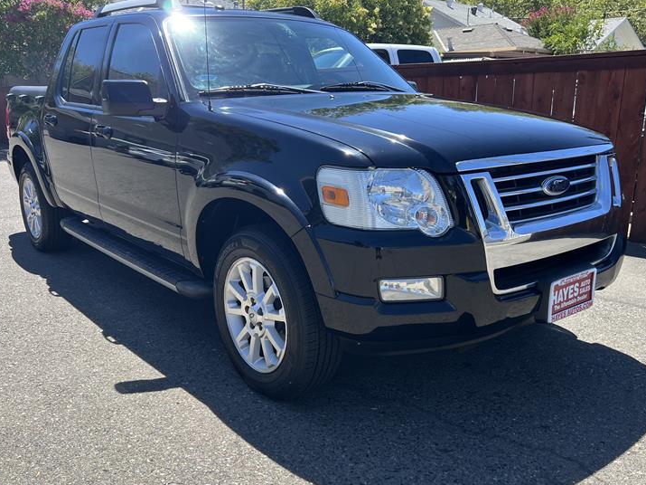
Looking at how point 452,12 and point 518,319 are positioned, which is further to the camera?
point 452,12

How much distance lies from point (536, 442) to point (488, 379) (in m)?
0.63

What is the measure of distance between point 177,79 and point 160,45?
33cm

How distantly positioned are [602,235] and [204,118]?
2.17 meters

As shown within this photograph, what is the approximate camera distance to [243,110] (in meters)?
3.54

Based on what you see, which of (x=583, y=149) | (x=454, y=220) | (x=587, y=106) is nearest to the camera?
(x=454, y=220)

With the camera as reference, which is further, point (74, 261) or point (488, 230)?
point (74, 261)

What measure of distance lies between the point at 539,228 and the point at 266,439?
5.15ft

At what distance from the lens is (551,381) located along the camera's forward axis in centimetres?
355

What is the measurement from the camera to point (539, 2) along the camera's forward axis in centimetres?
7046

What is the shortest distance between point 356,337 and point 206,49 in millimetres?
1974

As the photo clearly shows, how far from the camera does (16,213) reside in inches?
337

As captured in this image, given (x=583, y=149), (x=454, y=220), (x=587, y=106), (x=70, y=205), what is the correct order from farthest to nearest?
(x=587, y=106)
(x=70, y=205)
(x=583, y=149)
(x=454, y=220)

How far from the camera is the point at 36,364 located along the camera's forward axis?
386 cm

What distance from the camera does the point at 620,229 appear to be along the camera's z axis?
11.9 ft

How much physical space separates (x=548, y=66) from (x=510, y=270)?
4880 mm

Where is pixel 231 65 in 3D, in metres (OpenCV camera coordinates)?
(-0.55, -1.07, 4.06)

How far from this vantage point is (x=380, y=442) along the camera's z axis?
9.82 ft

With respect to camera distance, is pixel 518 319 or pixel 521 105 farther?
pixel 521 105

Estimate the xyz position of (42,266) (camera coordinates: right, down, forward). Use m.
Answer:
(-2.49, 0.21, 5.94)

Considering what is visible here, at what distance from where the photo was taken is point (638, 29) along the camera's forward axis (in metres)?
57.3

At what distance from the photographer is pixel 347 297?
2.85 metres

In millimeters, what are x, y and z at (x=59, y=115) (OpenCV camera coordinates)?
(-2070, -995, 5276)
